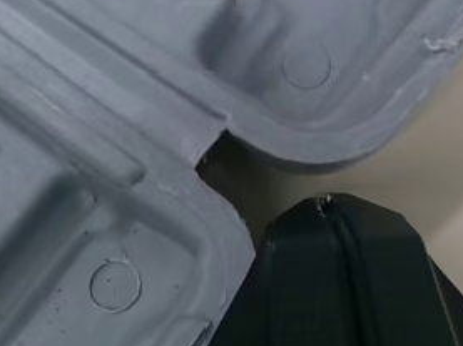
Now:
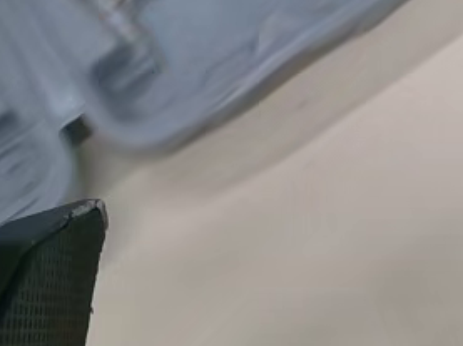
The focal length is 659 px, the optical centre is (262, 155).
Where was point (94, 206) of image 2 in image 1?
on the gripper
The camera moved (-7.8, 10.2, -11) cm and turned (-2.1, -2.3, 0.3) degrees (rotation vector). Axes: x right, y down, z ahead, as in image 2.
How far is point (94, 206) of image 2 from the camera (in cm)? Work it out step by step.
Same point in image 1: it moves with the camera, so can't triangulate
Depth by eye ≈ 10.0 cm
